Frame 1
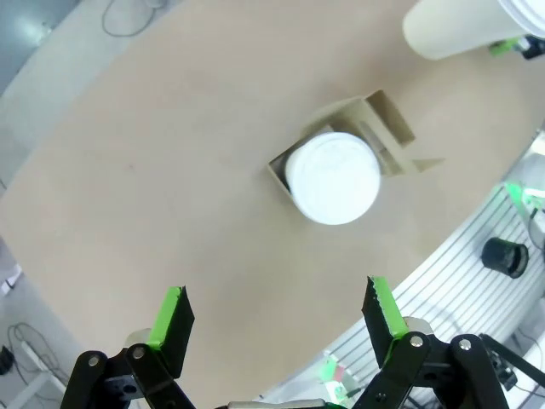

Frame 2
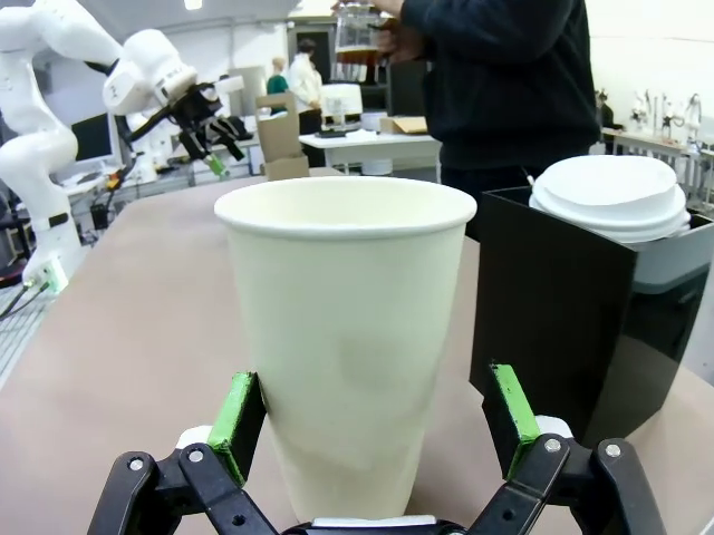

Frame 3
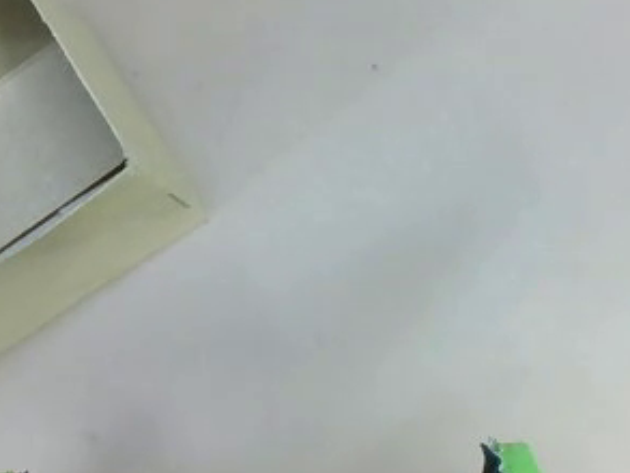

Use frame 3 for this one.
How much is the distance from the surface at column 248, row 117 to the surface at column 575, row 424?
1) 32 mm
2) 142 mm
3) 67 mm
2) 142 mm

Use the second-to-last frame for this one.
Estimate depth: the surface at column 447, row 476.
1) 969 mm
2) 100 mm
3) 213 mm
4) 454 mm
3) 213 mm

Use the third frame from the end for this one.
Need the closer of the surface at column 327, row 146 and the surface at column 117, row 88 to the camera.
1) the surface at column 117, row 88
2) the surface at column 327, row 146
2) the surface at column 327, row 146

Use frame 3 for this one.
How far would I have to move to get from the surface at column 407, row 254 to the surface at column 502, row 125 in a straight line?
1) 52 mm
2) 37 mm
1) 52 mm

